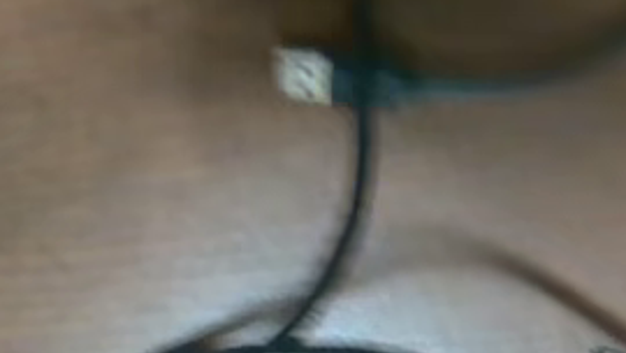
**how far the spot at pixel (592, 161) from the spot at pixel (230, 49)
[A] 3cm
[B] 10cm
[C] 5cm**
[B] 10cm

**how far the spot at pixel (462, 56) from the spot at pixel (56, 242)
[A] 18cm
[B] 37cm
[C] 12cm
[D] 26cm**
[C] 12cm

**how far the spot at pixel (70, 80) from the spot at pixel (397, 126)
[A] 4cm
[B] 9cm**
[B] 9cm

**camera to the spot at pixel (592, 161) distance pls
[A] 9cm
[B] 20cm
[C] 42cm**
[B] 20cm

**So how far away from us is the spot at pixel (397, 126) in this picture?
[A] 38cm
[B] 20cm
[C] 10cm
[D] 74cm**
[B] 20cm

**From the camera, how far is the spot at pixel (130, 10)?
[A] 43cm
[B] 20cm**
[B] 20cm

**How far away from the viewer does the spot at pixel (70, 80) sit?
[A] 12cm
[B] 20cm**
[B] 20cm

